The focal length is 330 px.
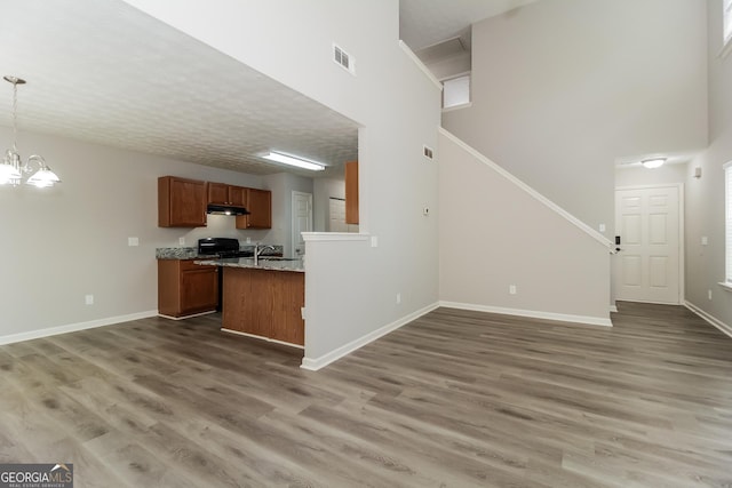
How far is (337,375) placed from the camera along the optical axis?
2984 millimetres

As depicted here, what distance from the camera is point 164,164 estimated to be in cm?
541

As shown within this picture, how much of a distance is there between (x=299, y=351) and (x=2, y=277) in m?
3.64

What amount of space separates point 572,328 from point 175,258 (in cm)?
591

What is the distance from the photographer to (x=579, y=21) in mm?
5598

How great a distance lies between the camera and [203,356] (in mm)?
3461

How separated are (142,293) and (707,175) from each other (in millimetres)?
8755

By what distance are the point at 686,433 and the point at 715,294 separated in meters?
3.95

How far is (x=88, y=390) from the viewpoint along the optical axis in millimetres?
2674

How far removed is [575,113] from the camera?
5660 millimetres

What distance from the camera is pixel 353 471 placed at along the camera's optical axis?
1750mm

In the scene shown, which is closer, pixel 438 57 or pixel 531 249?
pixel 531 249

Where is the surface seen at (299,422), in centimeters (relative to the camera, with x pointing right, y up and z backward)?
(-45, -120, -221)

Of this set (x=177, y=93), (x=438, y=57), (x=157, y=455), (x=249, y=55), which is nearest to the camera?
(x=157, y=455)

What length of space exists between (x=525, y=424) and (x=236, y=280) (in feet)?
11.8

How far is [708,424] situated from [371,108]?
4.00m

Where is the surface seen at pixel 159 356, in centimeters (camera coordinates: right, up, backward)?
(-217, -118, -346)

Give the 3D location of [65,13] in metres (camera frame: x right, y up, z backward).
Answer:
(-1.73, 1.33, -1.90)

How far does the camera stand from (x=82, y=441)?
6.53ft

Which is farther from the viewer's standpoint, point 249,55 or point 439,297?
point 439,297

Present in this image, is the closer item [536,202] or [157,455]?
[157,455]

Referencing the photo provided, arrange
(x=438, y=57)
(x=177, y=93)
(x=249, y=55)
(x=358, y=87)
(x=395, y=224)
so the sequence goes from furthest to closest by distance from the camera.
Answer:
(x=438, y=57) → (x=395, y=224) → (x=358, y=87) → (x=177, y=93) → (x=249, y=55)

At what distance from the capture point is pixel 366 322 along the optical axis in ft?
12.9
